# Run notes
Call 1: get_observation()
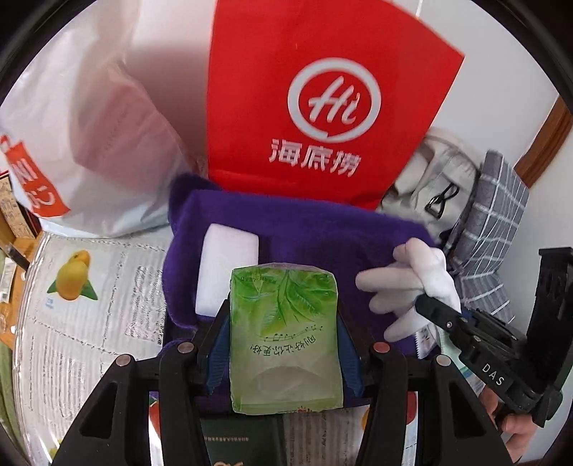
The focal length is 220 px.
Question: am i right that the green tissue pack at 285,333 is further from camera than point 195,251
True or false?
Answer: False

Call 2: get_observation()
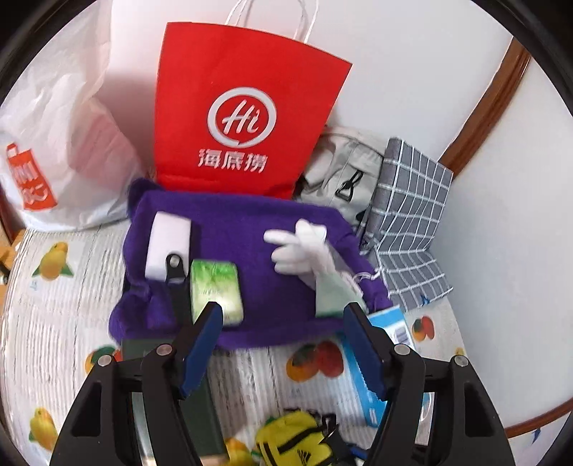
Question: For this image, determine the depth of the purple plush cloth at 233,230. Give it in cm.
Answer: Around 32.7 centimeters

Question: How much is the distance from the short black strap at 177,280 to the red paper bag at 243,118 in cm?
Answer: Around 20.9 centimeters

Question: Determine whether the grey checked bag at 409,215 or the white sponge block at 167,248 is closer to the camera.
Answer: The white sponge block

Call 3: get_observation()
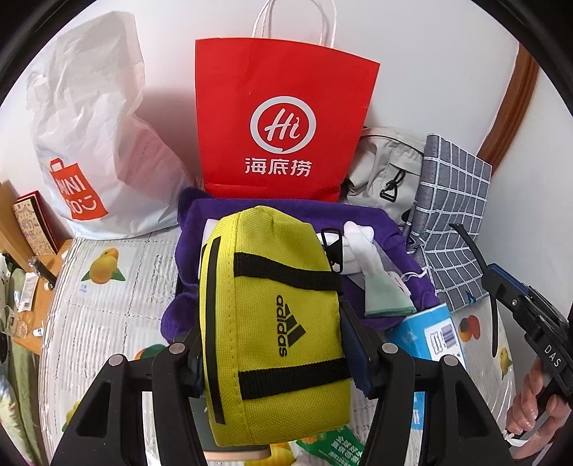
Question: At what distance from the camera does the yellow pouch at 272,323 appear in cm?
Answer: Around 8.4 centimeters

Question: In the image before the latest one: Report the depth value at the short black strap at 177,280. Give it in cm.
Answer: Around 22.5 centimeters

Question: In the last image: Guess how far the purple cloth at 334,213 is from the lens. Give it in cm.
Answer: Around 36.5 centimeters

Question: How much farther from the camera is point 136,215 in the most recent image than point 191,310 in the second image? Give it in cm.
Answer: 3.7 centimeters

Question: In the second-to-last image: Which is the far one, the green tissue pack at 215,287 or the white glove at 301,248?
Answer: The white glove

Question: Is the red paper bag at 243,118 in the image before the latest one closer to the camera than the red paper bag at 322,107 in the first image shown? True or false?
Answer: False

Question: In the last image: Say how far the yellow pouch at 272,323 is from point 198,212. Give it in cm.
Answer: Around 27.0 centimeters

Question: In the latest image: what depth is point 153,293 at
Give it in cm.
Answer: Around 25.5 centimeters

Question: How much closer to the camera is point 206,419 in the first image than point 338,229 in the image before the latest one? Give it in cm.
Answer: 26.8 centimeters

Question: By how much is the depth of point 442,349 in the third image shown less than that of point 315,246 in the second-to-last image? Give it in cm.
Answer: 10.9 centimeters

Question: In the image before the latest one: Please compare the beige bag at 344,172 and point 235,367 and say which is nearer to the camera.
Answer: Point 235,367

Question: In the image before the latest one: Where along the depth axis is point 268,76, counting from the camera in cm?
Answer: Around 19.6 centimeters

